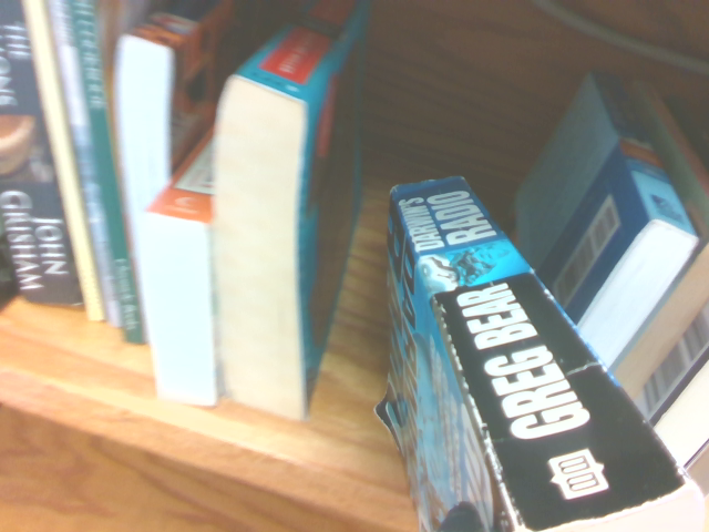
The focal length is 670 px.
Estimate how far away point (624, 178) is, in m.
0.255
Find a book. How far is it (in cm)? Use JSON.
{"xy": [286, 132], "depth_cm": 21.8}
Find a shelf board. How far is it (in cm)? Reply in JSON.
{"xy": [70, 371], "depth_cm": 27.1}
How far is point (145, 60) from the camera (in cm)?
23.0
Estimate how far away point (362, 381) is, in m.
0.306
